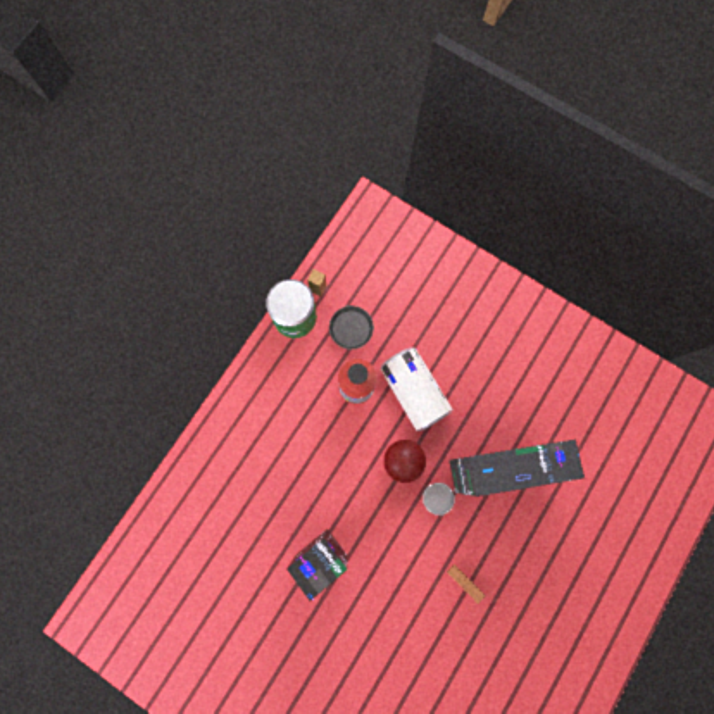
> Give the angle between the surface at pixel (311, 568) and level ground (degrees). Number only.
0
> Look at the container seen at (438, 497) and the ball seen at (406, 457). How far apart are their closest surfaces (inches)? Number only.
0.8
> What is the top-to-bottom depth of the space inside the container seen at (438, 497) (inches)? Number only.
0.7
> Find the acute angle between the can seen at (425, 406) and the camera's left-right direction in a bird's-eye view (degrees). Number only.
60
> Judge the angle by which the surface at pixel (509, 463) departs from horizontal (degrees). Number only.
0
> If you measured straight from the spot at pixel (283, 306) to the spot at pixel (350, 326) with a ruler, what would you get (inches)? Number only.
5.9
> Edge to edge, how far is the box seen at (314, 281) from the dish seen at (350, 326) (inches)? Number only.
1.5
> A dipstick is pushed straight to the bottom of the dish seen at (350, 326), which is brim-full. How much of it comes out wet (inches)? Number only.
0.5
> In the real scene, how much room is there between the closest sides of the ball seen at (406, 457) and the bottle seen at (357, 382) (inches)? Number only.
3.1
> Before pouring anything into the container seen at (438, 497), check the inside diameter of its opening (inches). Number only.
1.8
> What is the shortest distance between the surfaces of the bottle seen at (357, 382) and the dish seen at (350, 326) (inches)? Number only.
1.2
